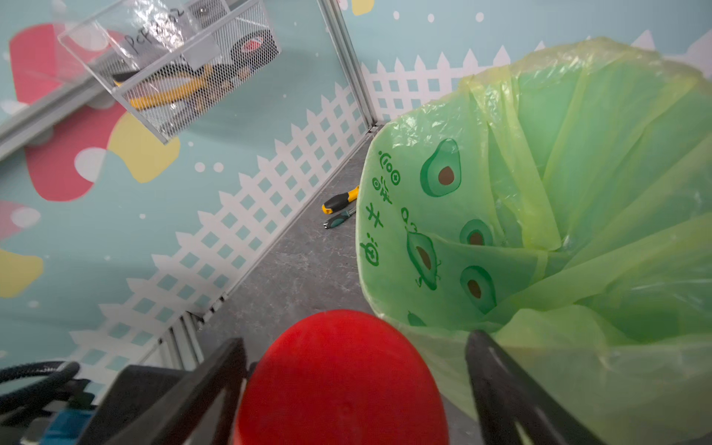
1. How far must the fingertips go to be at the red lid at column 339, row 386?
0.5 in
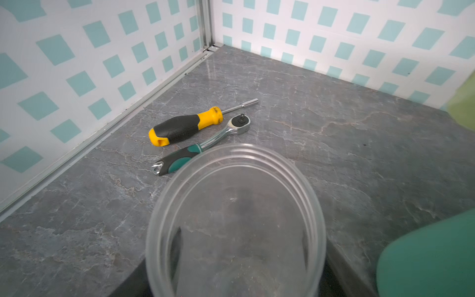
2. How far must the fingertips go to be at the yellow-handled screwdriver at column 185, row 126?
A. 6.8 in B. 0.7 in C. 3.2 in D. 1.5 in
A
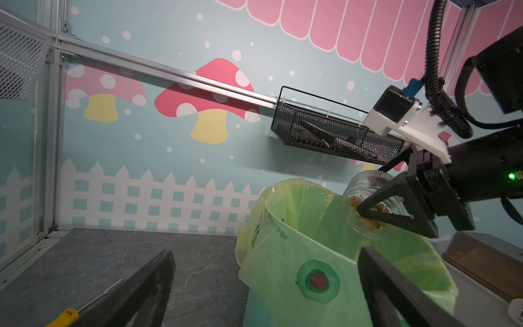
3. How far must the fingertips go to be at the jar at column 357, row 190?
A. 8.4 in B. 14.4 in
A
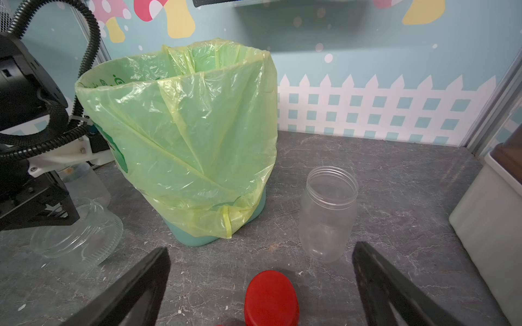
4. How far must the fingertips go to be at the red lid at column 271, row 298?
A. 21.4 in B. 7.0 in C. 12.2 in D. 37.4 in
B
